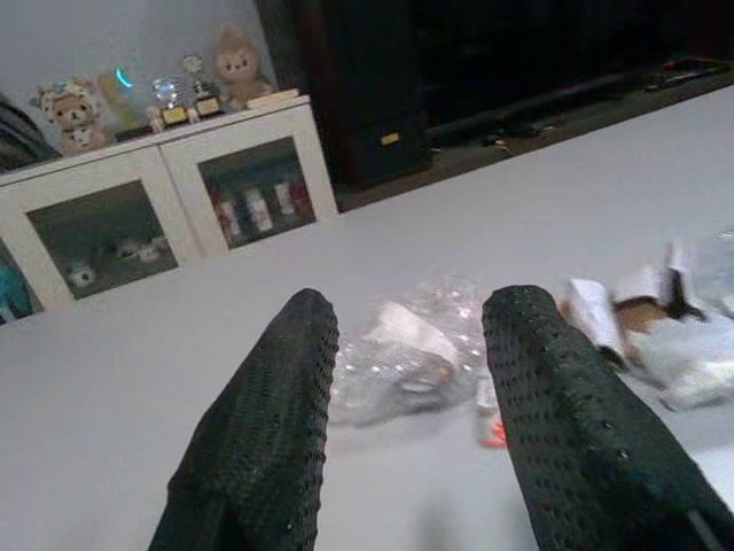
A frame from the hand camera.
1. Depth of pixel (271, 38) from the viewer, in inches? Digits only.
50.1
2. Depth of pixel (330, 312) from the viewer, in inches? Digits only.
3.8
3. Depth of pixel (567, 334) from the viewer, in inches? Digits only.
3.0
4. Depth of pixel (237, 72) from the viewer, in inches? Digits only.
49.5
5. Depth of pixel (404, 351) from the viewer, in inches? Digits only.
13.0
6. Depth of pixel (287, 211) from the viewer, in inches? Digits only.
47.4
